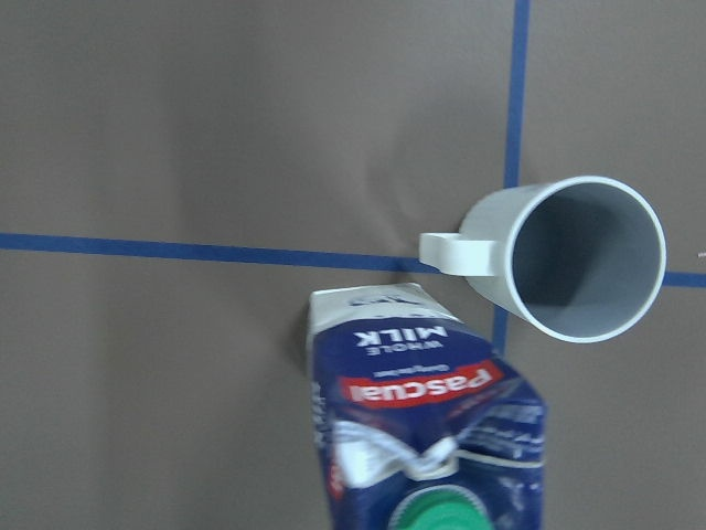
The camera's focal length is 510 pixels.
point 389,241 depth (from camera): 34 cm.
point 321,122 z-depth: 33 cm.
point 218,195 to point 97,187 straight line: 7 cm.
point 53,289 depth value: 33 cm.
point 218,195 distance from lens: 33 cm.
